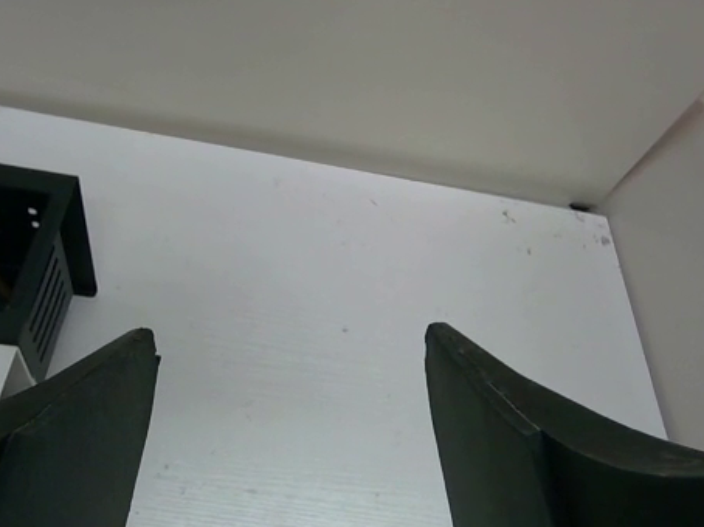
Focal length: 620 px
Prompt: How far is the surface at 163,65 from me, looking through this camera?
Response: The surface at 163,65 sits 49.0 centimetres from the camera.

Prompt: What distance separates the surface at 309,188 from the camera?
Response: The surface at 309,188 sits 54.6 centimetres from the camera.

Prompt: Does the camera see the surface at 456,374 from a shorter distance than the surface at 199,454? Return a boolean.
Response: True

